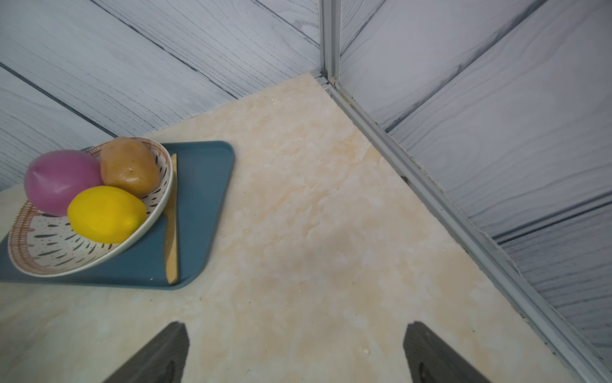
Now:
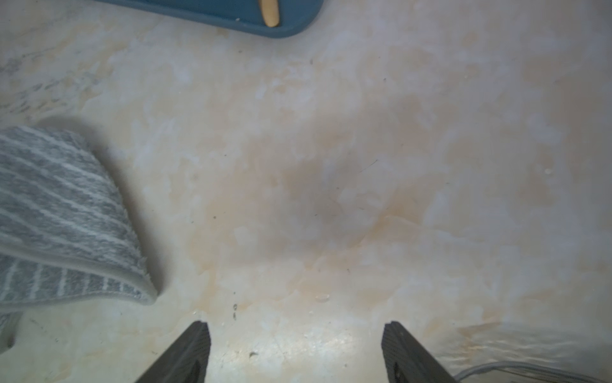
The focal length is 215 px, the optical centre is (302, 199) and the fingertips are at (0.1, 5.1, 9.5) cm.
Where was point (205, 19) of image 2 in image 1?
[126, 286]
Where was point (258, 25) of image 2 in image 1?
[163, 285]
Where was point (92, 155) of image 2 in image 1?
out of view
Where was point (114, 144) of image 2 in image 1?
out of view
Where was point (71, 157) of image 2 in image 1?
out of view
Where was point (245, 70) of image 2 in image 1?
[153, 313]
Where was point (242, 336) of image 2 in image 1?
out of view
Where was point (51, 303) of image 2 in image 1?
out of view
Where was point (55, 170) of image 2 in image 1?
out of view
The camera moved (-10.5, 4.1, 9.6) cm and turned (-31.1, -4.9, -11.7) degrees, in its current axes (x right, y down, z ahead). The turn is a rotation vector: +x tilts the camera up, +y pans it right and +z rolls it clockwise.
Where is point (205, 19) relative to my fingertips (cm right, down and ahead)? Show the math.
Match in image 1: (126, 286)
Lens distortion: small, but non-square pixels can throw off triangulation
Depth by eye ≈ 17.1 cm
Right of the camera ≈ -7.8 cm
Down from the camera ≈ -13.4 cm
From the fingertips = (right, down, depth) - fingertips = (-7.8, -13.4, 17.1) - (0.1, 5.1, 9.5) = (-7.9, -18.5, 7.6) cm
If I closed now, would that point be between the fingertips? no
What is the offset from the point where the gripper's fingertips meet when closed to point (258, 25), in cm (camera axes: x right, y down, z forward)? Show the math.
Match in image 1: (163, 285)
Lens distortion: small, but non-square pixels can throw off triangulation
Depth by eye ≈ 16.6 cm
Right of the camera ≈ -3.4 cm
Down from the camera ≈ -12.6 cm
From the fingertips = (right, down, depth) - fingertips = (-3.4, -12.6, 16.6) - (0.1, 5.1, 9.5) = (-3.5, -17.7, 7.1) cm
If I closed now, would that point be between the fingertips? no
